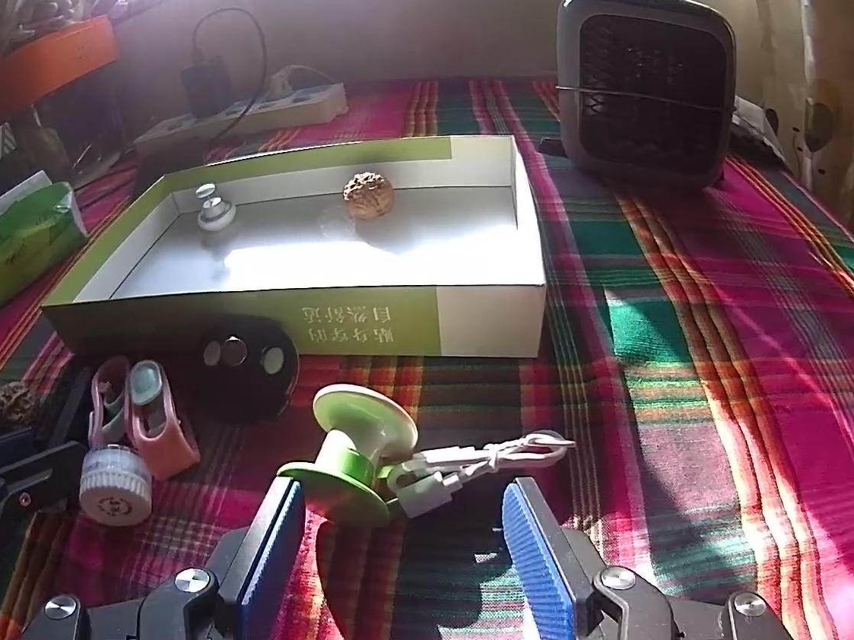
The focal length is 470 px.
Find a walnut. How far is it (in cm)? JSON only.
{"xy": [366, 195], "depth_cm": 23.7}
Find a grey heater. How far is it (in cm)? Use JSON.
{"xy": [646, 61], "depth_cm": 20.1}
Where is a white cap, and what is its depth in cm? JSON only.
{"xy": [113, 490], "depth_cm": 12.8}
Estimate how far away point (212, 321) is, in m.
0.177
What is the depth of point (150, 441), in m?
0.142
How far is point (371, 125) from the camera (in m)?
0.386
